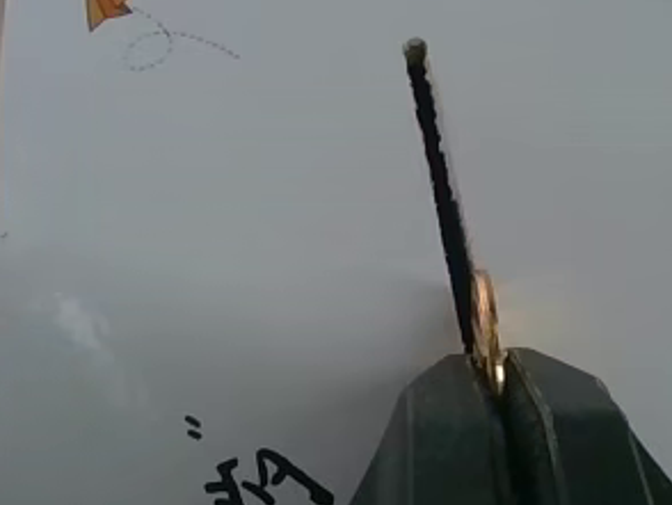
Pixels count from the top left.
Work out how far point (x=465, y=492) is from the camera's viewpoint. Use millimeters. 66 mm
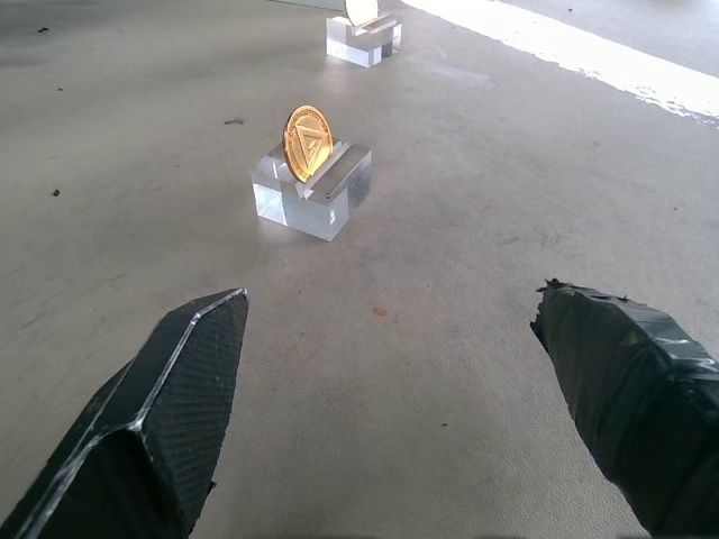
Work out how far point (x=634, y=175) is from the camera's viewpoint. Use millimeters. 180 mm
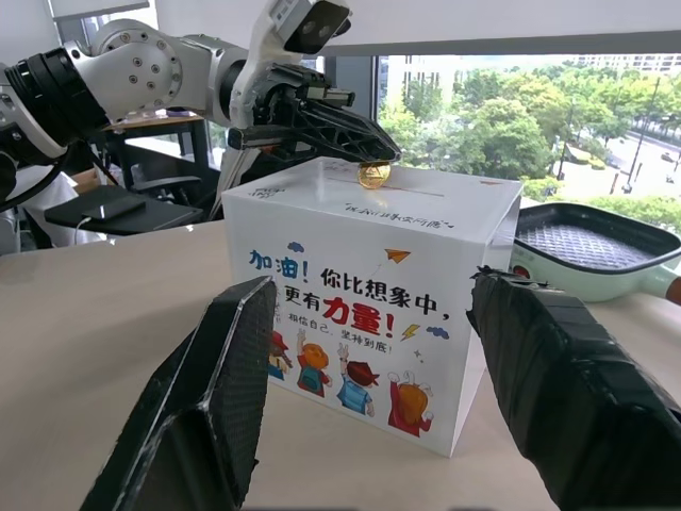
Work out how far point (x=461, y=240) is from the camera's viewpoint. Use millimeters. 199 mm
